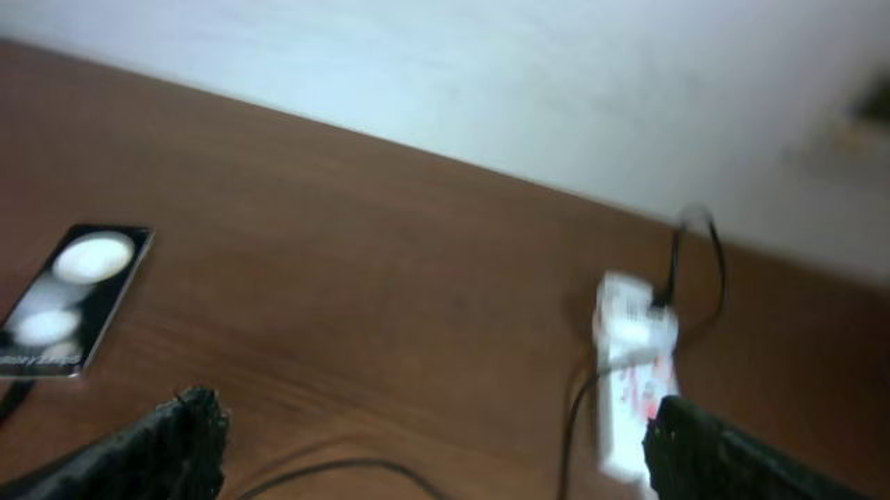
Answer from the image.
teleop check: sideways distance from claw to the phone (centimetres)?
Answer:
30.4 centimetres to the left
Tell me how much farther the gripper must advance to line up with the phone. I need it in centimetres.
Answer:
22.3 centimetres
